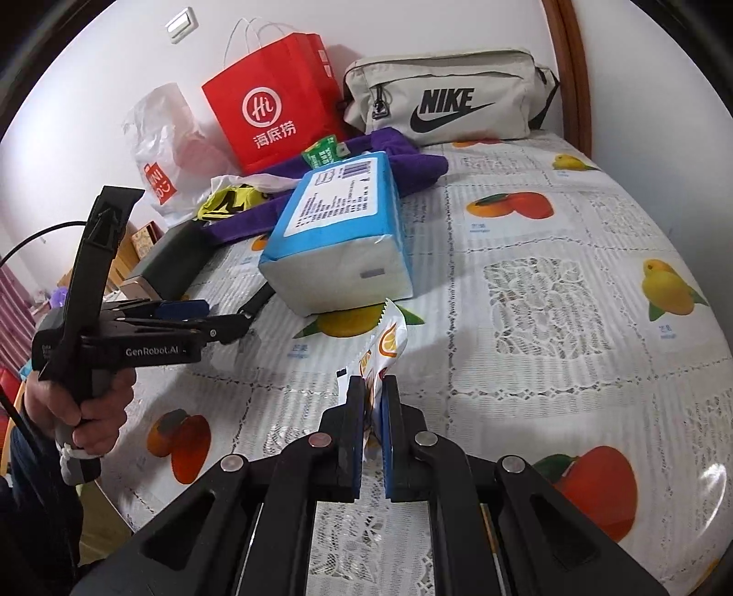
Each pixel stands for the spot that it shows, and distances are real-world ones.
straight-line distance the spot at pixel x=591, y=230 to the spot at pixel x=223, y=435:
32 cm.
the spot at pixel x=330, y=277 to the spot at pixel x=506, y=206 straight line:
18 cm.
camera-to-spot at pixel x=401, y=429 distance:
8 cm.
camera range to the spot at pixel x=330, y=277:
17 cm.
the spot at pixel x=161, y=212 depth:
52 cm.
